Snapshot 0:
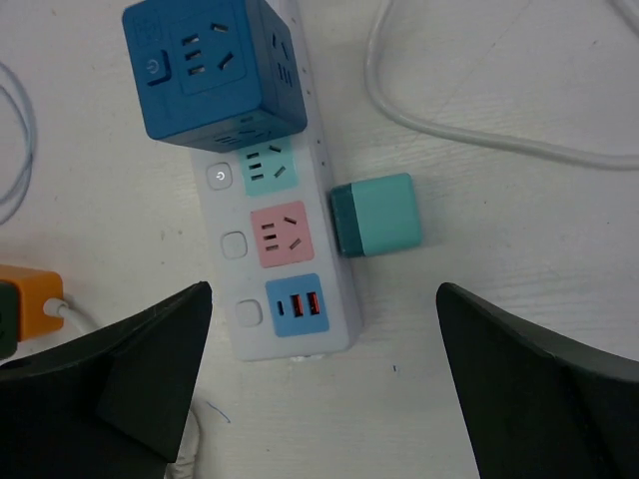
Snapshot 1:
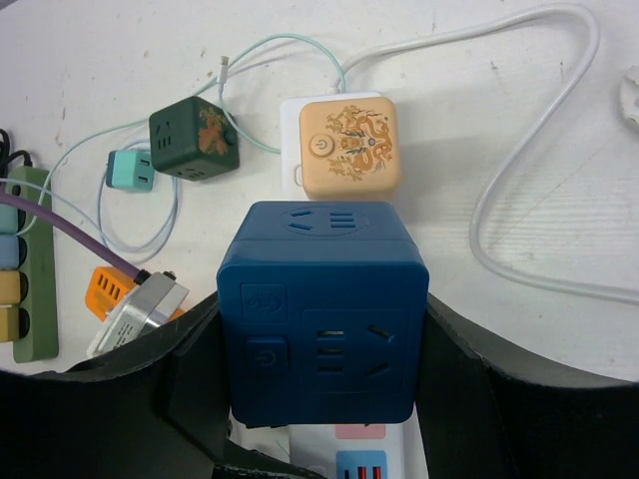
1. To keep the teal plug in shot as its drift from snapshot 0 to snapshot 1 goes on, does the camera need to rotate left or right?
left
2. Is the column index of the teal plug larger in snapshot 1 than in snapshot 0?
no
